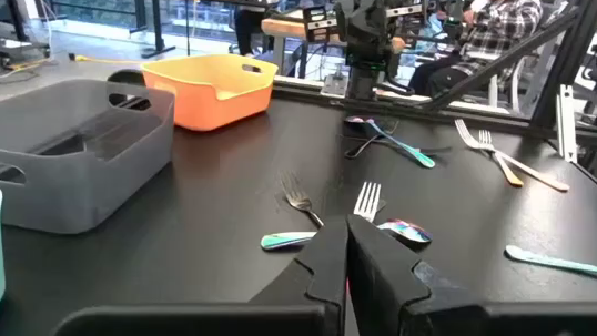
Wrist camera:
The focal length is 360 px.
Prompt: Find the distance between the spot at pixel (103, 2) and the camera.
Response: Its depth is about 432.7 cm.

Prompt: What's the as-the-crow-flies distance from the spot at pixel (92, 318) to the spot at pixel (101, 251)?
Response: Looks like 31.3 cm.

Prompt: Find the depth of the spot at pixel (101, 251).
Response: The camera is 30.7 cm from the spot at pixel (101, 251).

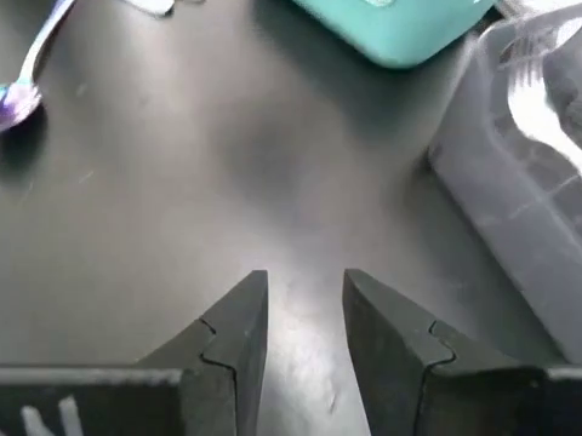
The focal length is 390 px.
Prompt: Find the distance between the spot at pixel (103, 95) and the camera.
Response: Its depth is about 26.4 cm.

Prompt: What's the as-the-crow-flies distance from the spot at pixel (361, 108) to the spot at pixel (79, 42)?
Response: Looks like 21.6 cm.

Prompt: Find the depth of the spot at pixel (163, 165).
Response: The camera is 24.5 cm from the spot at pixel (163, 165).

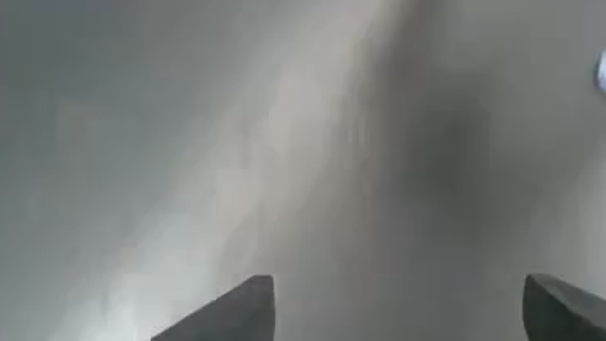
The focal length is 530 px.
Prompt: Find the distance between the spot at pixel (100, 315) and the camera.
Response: Its depth is about 17.8 cm.

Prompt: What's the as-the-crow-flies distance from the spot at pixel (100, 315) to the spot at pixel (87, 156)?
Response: Looks like 6.4 cm.

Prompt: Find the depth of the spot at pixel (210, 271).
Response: The camera is 19.3 cm from the spot at pixel (210, 271).

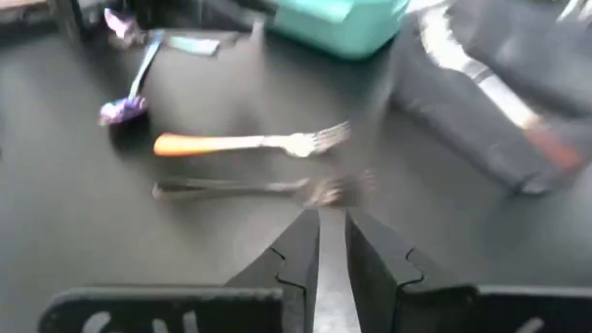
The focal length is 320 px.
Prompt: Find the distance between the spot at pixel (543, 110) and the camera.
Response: Its depth is about 32.1 cm.

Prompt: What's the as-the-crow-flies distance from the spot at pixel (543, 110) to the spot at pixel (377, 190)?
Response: Looks like 21.1 cm.

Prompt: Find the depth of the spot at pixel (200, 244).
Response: The camera is 23.1 cm from the spot at pixel (200, 244).

